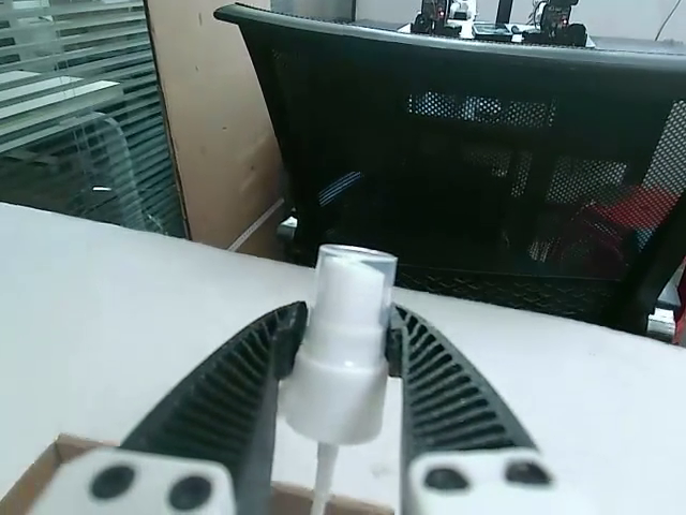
farther object (point (188, 439) | point (172, 381)) ... point (172, 381)
camera range to point (658, 417) (mm) ... 323
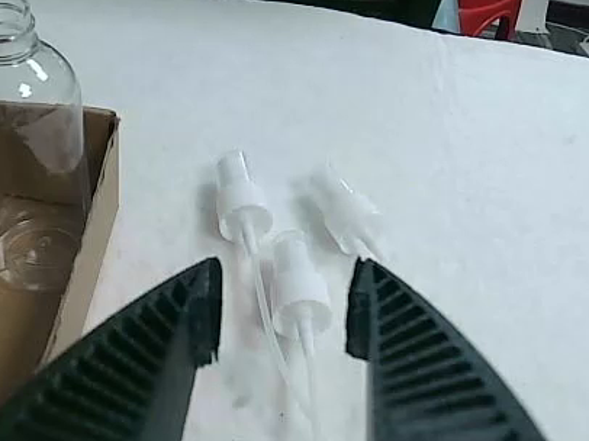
farther object (point (161, 66) | point (466, 290)) ... point (161, 66)
camera range to point (106, 289) (mm) ... 279
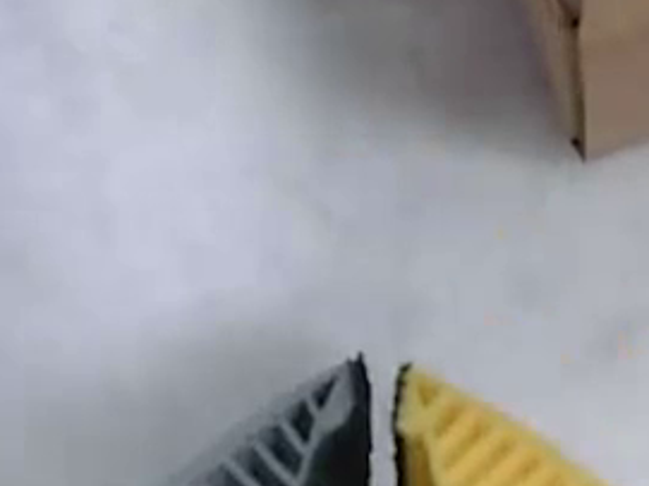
camera range to point (465, 271) (mm) ... 181
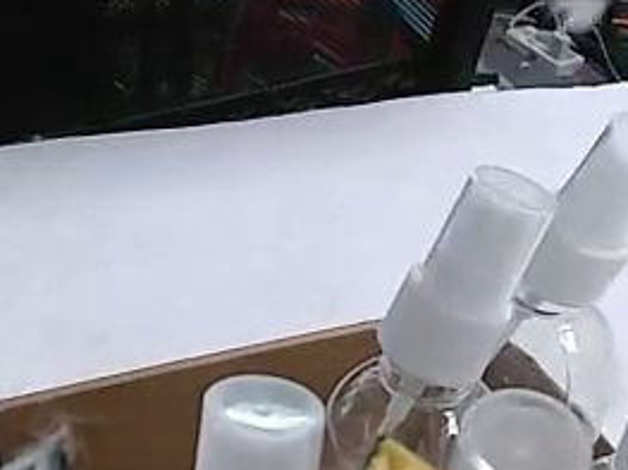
camera range to point (533, 130) (mm) ... 569
